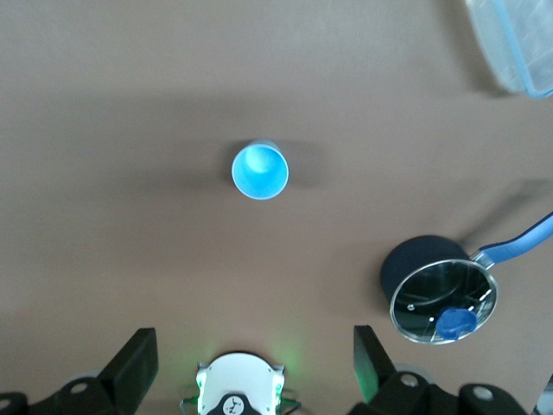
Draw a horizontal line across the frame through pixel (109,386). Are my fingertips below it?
No.
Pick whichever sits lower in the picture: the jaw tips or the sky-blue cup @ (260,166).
In the picture, the jaw tips appear lower than the sky-blue cup @ (260,166).
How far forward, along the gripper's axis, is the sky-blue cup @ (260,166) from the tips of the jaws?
Something like 0.377 metres.
